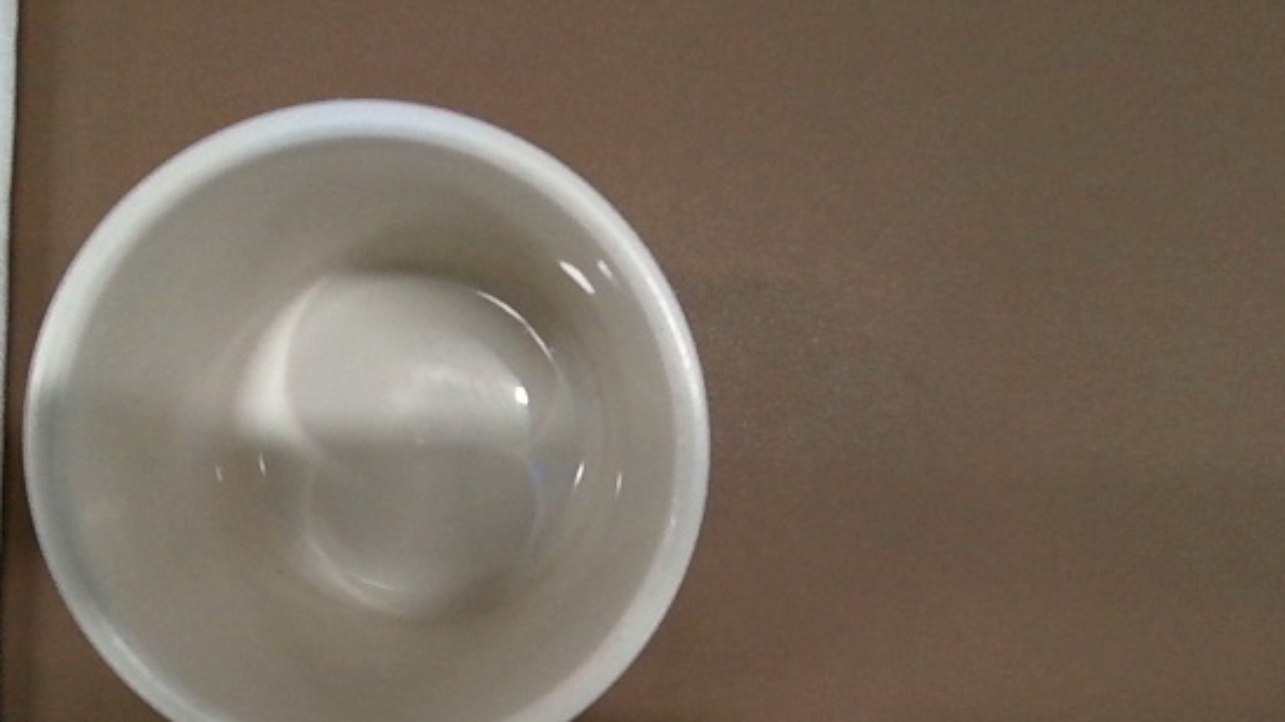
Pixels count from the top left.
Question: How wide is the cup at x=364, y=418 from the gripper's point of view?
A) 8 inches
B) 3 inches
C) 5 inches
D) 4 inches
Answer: D)

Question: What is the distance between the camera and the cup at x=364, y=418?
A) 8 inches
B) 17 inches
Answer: A)

